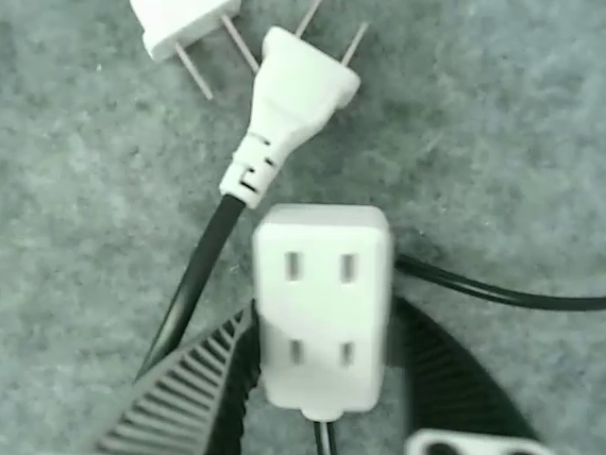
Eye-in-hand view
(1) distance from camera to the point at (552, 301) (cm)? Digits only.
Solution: 12.8
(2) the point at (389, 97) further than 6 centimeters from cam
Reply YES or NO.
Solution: YES
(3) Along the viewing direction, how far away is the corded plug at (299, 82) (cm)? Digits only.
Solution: 10.8
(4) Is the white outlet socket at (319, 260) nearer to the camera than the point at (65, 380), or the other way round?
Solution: white outlet socket at (319, 260)
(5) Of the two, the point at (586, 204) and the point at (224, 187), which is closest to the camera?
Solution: point at (224, 187)
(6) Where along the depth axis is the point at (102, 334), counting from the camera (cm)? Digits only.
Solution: 12.9
